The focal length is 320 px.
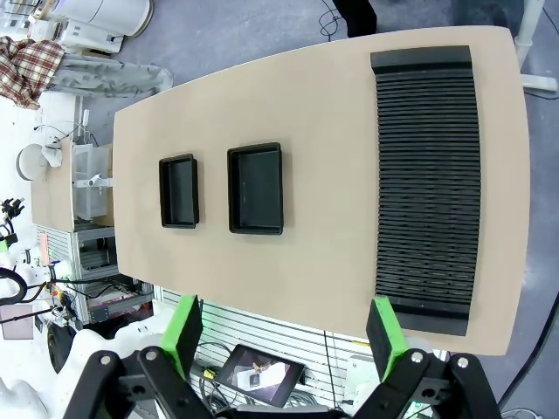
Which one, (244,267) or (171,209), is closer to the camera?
(244,267)

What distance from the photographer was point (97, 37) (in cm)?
220.3

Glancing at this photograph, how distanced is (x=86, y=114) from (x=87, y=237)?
186.2 cm

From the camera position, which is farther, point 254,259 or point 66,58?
point 66,58

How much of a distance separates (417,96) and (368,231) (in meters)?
0.261

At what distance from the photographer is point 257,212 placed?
0.693 m

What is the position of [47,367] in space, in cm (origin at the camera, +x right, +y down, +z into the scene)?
(-235.5, 152.7, 227.2)

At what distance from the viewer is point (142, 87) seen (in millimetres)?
1989

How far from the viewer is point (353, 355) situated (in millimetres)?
738

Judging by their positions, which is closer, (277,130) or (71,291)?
(277,130)

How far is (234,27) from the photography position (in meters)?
1.756

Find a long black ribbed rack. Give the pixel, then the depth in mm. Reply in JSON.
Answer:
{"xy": [429, 183], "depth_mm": 479}

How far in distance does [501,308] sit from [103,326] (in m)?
2.802

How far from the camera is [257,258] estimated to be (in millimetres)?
706

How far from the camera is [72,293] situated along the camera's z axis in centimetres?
170.5

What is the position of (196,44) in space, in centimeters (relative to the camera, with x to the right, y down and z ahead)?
(-59.5, -124.4, 194.5)

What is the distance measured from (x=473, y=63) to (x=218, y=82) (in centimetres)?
58.3

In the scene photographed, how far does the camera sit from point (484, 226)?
44.6cm
